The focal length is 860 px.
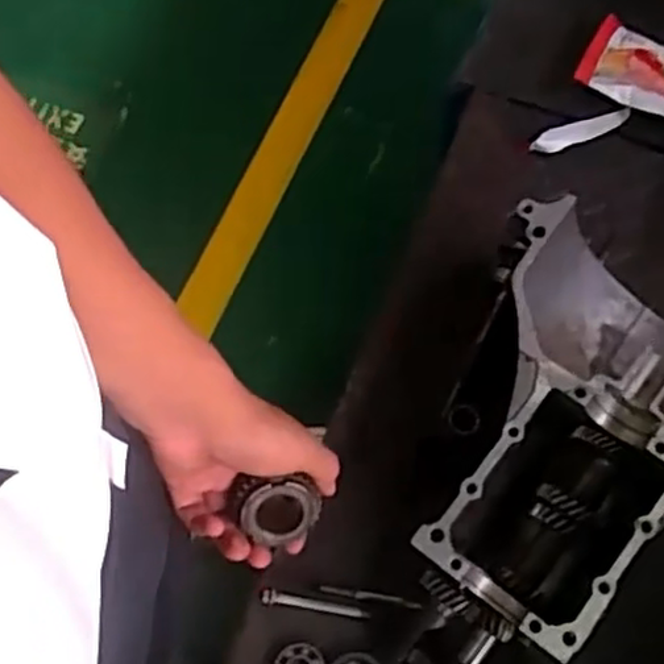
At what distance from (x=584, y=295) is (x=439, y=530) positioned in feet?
0.852

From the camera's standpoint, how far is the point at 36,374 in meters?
0.333

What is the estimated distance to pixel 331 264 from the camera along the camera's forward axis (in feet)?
4.820

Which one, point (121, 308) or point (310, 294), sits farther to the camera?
point (310, 294)

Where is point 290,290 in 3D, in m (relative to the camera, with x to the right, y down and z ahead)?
(-0.071, -0.071, 1.470)

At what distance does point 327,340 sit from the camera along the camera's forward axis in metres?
1.368

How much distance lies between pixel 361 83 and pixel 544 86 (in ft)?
2.665

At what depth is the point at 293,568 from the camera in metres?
0.699

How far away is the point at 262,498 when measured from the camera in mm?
547

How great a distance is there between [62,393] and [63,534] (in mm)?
56

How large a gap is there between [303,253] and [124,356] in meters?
1.057

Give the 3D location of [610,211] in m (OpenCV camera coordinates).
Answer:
(0.268, -0.116, 0.814)

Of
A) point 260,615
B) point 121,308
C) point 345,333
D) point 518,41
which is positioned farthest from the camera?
point 345,333

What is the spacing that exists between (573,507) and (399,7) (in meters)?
1.380

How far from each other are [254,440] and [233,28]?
5.510 feet

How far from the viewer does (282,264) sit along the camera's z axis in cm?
151.0

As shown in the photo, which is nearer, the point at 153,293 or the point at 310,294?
the point at 153,293

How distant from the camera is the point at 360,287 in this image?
55.50 inches

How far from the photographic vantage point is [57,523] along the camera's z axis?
0.342 metres

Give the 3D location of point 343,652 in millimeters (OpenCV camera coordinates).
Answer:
(9, 249, 659)

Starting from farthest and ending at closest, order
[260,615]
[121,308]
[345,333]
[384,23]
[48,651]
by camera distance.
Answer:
[384,23] > [345,333] > [260,615] > [121,308] > [48,651]

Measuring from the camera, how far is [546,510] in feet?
2.130

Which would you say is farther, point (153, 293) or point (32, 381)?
point (153, 293)
